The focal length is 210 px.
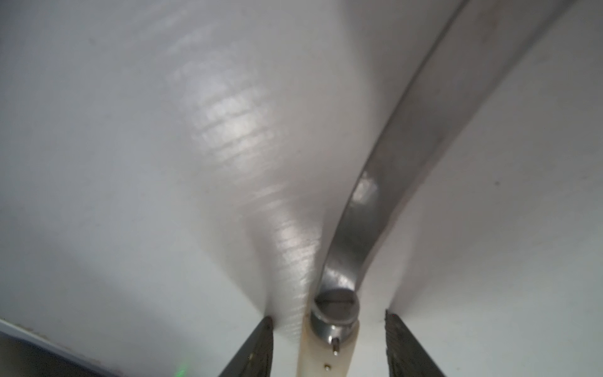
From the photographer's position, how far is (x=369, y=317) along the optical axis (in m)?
0.10

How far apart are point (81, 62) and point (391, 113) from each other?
2.64 inches

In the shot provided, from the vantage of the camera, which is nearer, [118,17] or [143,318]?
[118,17]

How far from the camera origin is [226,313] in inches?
3.69

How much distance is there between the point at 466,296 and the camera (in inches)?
3.58

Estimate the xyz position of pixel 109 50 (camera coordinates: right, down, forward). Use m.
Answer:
(-0.042, -0.029, 0.043)

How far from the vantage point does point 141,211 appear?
0.06m

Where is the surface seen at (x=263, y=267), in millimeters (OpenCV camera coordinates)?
(-20, 23, 78)

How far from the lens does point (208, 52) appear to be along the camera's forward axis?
0.139 ft

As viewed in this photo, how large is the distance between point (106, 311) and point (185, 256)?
0.174 feet

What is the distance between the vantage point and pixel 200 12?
4.0cm

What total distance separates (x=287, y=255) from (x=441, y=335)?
0.09 meters

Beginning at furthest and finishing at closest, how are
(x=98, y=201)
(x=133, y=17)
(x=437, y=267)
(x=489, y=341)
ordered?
(x=489, y=341) > (x=437, y=267) > (x=98, y=201) > (x=133, y=17)

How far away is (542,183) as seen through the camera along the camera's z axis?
0.06 meters

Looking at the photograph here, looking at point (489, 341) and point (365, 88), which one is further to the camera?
point (489, 341)

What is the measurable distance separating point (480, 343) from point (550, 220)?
0.08 meters

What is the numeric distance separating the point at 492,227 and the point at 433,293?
36mm

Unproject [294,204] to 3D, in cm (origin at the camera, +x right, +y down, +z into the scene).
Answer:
(-0.7, 0.1, 6.3)

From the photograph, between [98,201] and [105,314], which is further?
[105,314]

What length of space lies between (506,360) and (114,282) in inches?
7.95

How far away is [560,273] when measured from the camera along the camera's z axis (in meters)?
0.08

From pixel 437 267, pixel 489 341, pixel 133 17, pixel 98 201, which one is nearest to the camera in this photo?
pixel 133 17

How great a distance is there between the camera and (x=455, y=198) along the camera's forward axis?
63 mm
